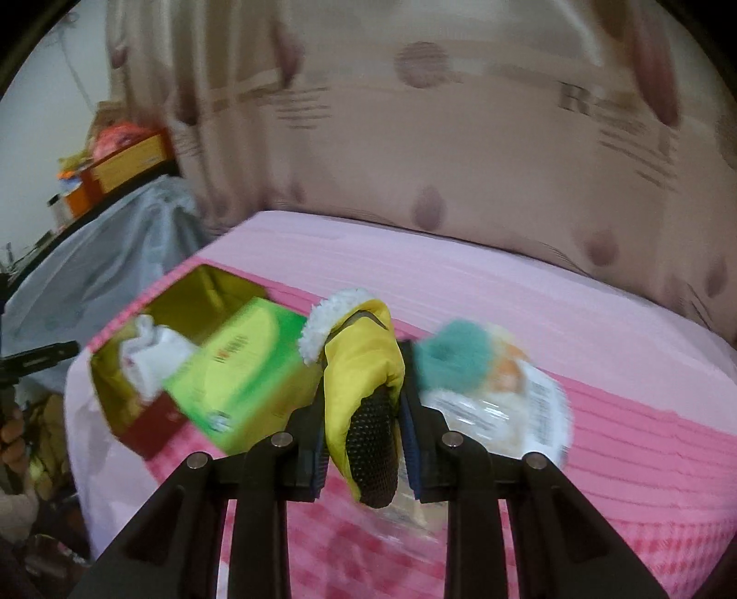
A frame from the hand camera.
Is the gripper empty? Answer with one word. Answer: No
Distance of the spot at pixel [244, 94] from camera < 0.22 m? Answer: Nope.
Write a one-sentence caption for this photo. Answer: A black gripper holds a yellow and black fabric item above a table with a pink checked cover, boxes and packaged items.
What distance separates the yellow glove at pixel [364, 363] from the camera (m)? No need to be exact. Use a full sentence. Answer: The depth at the yellow glove at pixel [364, 363] is 0.10 m.
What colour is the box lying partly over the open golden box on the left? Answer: The box is mostly green.
